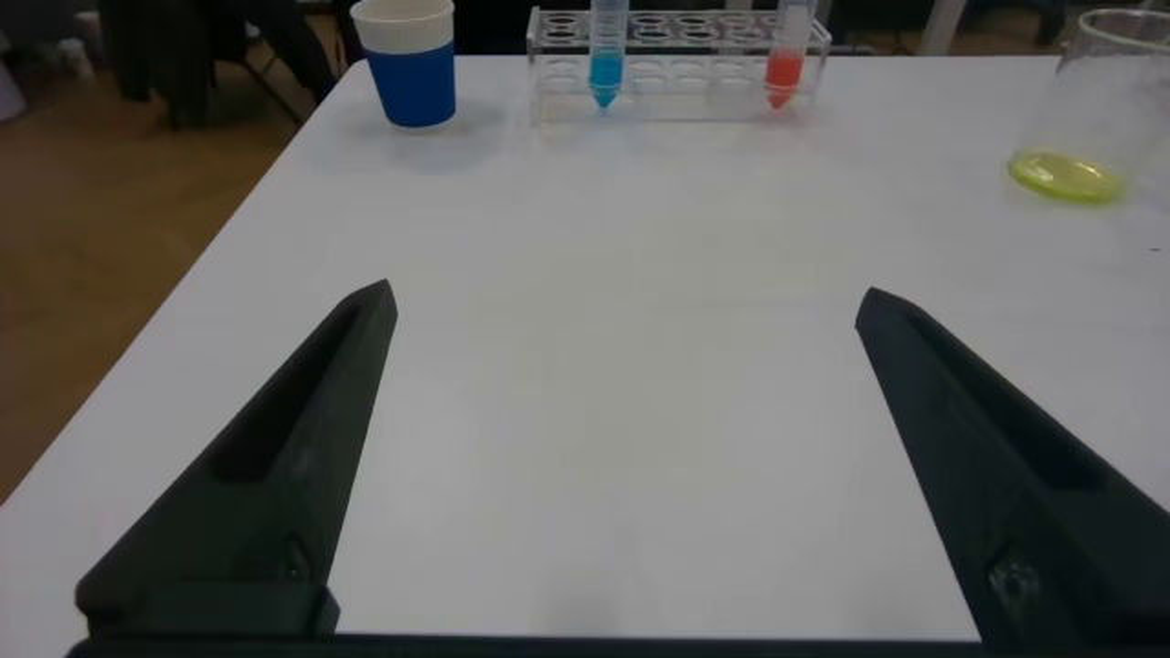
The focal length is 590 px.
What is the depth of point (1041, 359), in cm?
30.3
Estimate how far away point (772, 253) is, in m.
0.369
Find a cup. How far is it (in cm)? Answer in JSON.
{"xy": [404, 26], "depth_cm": 42.1}
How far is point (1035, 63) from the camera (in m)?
0.599
